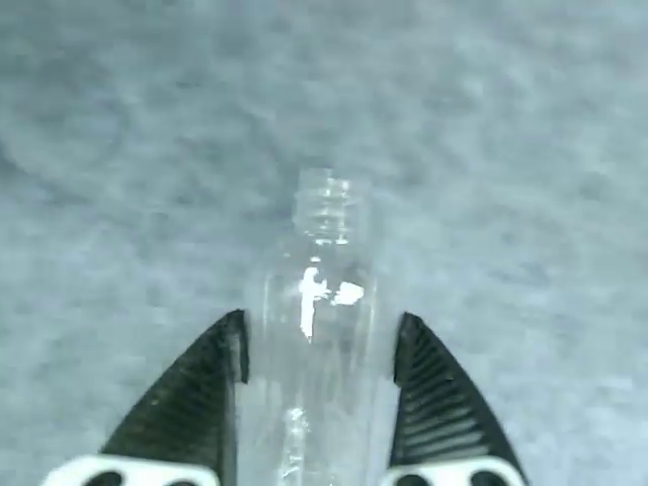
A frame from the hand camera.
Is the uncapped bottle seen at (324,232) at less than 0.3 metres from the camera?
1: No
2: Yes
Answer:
2: Yes
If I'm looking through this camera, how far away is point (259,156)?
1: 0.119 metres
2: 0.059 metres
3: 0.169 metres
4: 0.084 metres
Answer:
1: 0.119 metres
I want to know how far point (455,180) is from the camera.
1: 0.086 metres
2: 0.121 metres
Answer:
2: 0.121 metres
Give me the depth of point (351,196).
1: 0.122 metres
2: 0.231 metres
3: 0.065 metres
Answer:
1: 0.122 metres
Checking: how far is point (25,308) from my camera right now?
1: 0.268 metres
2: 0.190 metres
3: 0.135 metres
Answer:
3: 0.135 metres
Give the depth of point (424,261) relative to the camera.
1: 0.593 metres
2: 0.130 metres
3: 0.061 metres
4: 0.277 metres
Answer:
2: 0.130 metres
